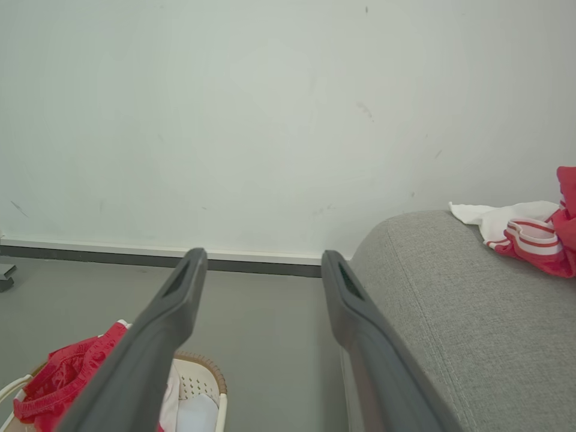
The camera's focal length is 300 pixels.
Q1. Relative to the camera, is the basket at (207, 365) nearer than the seat at (483, 318)?
A1. Nope.

Q2. How far does the surface at (143, 60) lie from the point of view of this shot? No need to be exact. Don't use digits.
A2. Twenty-two inches.

Q3. What is the true 3D distance from the basket at (207, 365) to the seat at (483, 318)? No need to be exact. Don't use digits.
A3. Fourteen inches.

Q4. Give me the range from the camera to the surface at (59, 144). No need to be exact. Don't use digits.
A4. Twenty-six inches.

